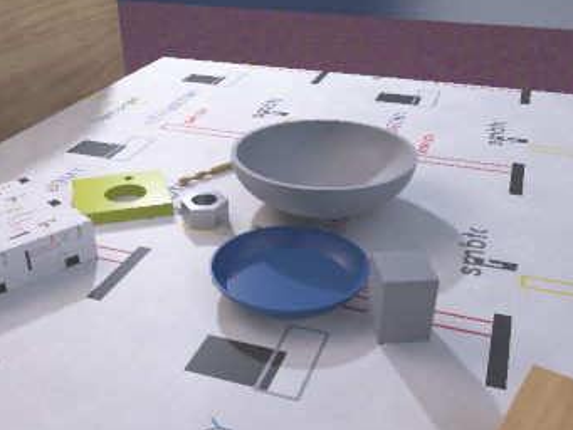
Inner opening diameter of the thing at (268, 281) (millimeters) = 120 millimeters
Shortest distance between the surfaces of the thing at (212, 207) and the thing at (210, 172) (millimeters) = 55 millimeters
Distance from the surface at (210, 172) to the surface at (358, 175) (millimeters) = 156 millimeters
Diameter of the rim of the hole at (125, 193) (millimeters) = 41 millimeters
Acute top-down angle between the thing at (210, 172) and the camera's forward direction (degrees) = 47 degrees
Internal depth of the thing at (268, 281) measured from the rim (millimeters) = 16 millimeters
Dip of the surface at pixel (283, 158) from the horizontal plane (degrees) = 41 degrees
